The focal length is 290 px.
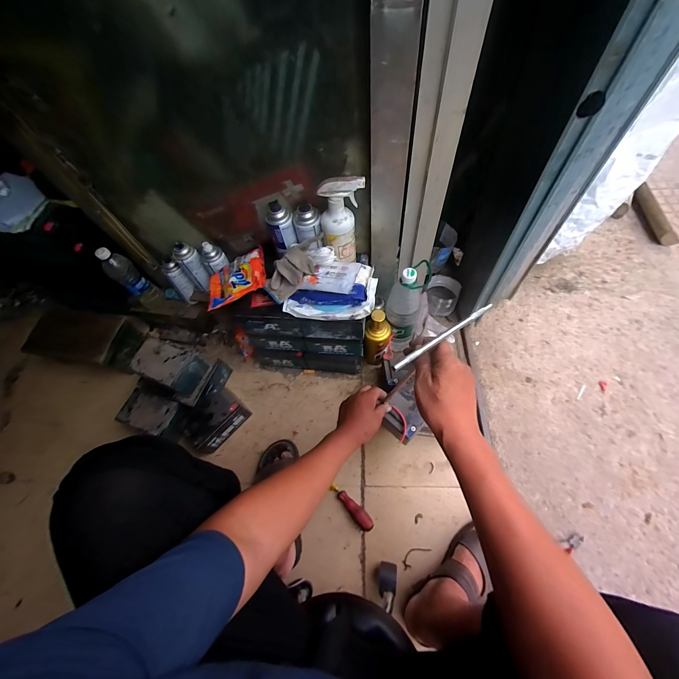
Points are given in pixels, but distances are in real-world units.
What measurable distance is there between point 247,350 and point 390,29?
2.556ft

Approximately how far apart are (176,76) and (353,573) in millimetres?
1041

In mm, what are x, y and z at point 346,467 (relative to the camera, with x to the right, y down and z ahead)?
(19, 337, 775)

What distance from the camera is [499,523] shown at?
0.939 ft

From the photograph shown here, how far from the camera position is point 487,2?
1.211 ft

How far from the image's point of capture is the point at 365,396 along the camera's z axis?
23.39 inches

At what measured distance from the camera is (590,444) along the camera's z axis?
0.775m

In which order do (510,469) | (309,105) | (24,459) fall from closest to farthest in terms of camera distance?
(309,105) < (510,469) < (24,459)

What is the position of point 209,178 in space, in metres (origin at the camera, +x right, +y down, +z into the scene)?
(-0.283, -0.352, 0.643)

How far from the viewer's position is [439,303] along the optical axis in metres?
0.899

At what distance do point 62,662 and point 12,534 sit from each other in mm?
932

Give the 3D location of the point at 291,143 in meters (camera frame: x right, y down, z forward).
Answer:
(-0.088, -0.362, 0.545)

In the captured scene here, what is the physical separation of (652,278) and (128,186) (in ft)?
5.426

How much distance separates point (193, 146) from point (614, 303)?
1319mm

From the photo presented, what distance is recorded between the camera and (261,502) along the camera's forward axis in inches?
14.91

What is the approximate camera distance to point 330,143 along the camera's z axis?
527 millimetres

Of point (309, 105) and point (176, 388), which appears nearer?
point (309, 105)

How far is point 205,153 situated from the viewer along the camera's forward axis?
1.979ft

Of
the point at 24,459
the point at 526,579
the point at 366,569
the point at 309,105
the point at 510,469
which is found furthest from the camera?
the point at 24,459

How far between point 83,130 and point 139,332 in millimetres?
516

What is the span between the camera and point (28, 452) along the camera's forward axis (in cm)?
84.3

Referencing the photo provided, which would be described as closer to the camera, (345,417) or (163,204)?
(345,417)

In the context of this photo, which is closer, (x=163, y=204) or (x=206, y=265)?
(x=163, y=204)
